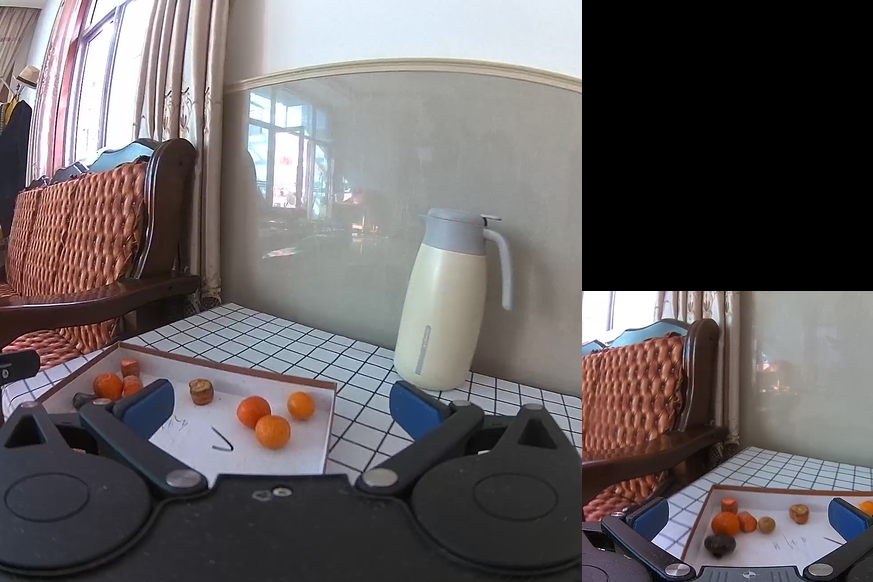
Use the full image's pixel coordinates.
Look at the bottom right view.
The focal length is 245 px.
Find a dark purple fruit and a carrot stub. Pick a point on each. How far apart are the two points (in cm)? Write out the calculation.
Dark purple fruit: at (719, 545), depth ~ 30.5 cm
Carrot stub: at (798, 513), depth ~ 39.3 cm
Offset in the image plane ~ 12.4 cm
Depth offset = 39.3 - 30.5 = 8.8 cm
Straight-line distance = sqrt(offset in the image plane**2 + depth offset**2) = sqrt(12.4**2 + 8.8**2) = 15.2 cm
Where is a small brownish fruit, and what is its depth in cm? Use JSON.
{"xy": [767, 524], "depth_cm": 36.7}
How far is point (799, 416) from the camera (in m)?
0.748
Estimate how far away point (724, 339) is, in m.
0.731
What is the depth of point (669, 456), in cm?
52.8
